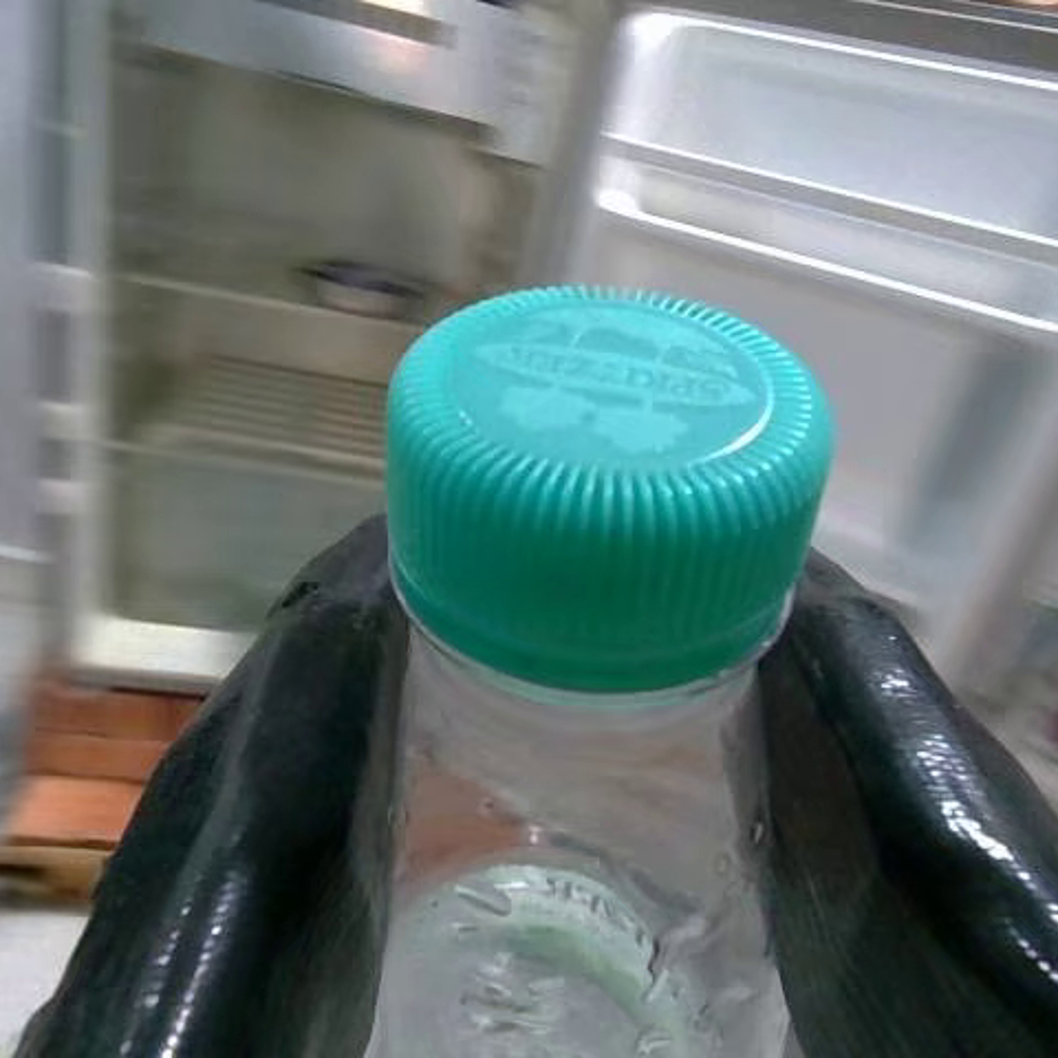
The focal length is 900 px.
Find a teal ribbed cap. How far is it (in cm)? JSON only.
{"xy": [609, 457], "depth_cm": 6.0}
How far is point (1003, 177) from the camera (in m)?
0.594
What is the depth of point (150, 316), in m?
1.008
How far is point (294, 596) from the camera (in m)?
0.076
